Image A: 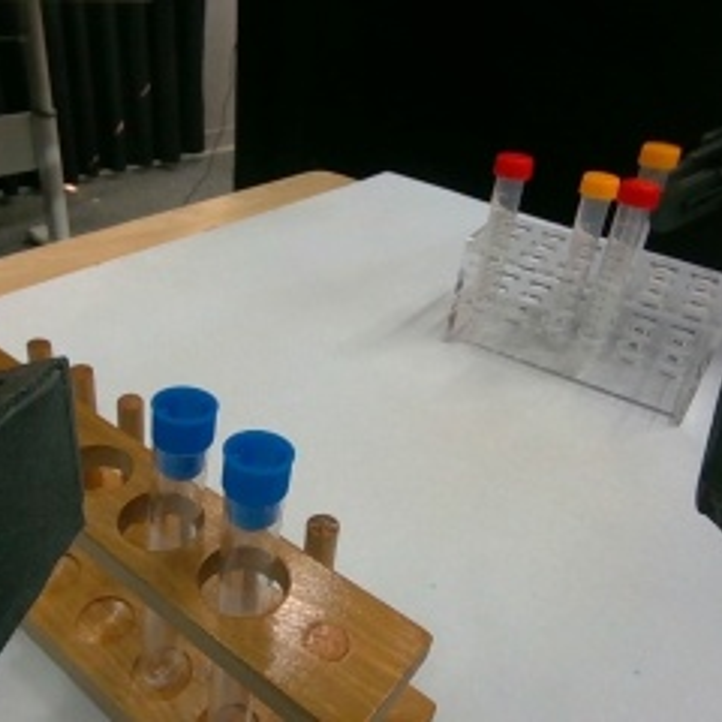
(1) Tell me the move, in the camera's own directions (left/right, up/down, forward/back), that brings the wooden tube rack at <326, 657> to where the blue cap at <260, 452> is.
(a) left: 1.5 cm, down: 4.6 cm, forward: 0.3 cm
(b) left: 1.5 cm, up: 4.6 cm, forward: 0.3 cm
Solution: (b) left: 1.5 cm, up: 4.6 cm, forward: 0.3 cm
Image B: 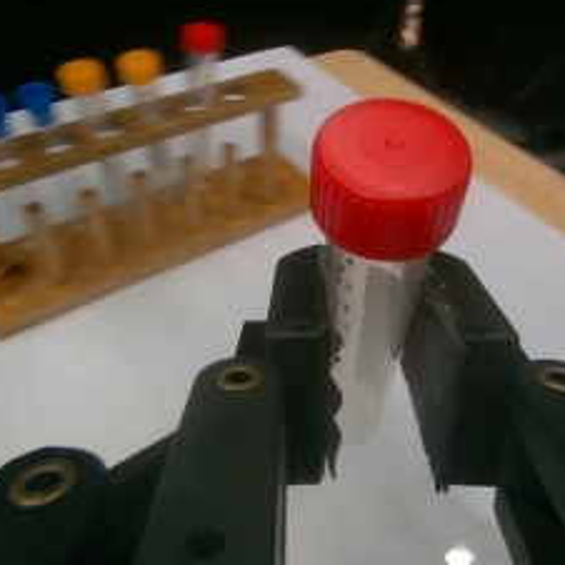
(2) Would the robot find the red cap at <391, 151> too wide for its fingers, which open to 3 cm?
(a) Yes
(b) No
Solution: (b) No
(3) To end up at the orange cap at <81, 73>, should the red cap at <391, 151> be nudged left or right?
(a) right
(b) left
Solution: (b) left
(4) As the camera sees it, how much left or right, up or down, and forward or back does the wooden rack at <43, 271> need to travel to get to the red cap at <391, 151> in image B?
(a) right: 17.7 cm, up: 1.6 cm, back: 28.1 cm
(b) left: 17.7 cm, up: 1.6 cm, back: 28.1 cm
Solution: (a) right: 17.7 cm, up: 1.6 cm, back: 28.1 cm
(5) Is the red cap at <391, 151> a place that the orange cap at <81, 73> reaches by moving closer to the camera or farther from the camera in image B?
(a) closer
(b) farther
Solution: (a) closer
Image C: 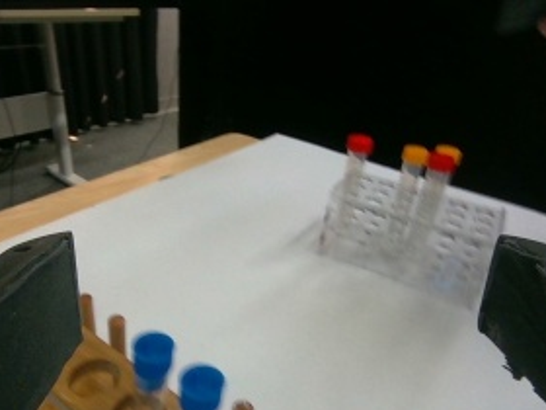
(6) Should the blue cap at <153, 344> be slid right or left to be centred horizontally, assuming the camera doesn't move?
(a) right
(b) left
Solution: (a) right
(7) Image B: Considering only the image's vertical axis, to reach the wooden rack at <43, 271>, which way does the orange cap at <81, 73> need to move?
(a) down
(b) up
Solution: (a) down
